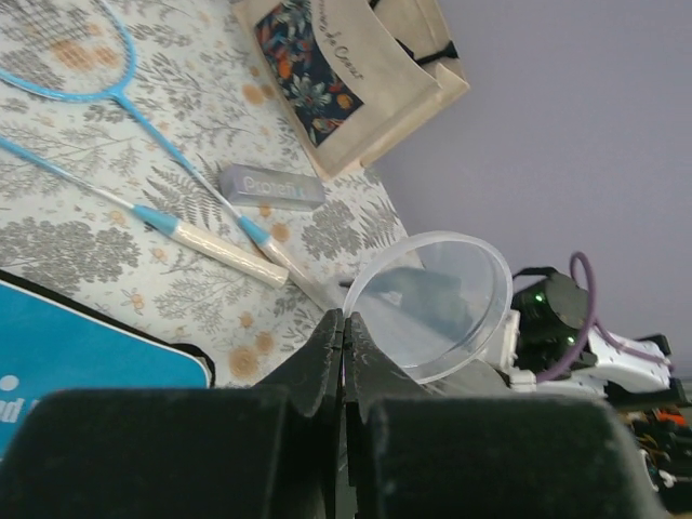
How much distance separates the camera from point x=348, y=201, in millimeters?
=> I'd say 778 mm.
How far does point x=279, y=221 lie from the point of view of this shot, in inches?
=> 25.0 in or so.
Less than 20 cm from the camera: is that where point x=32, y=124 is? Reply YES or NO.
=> NO
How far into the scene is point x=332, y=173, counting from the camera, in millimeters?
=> The camera is 741 mm from point x=332, y=173.
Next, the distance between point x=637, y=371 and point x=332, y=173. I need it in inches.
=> They're about 20.9 in apart.
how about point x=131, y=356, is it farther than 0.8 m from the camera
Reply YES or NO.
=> NO
